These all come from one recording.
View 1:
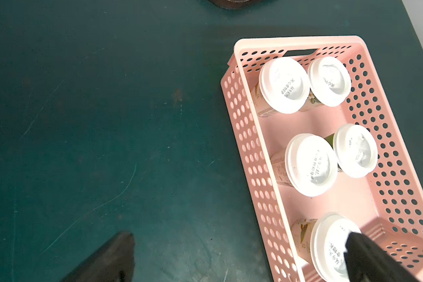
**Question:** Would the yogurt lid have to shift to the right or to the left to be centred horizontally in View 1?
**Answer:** left

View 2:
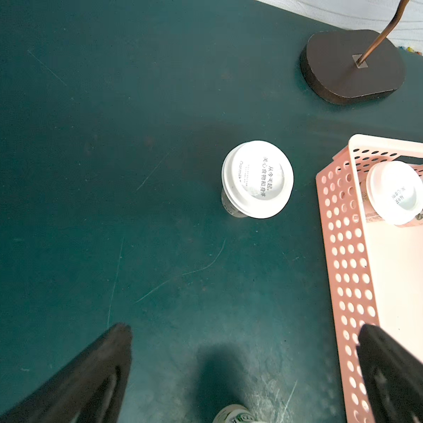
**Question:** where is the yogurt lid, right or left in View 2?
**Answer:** right

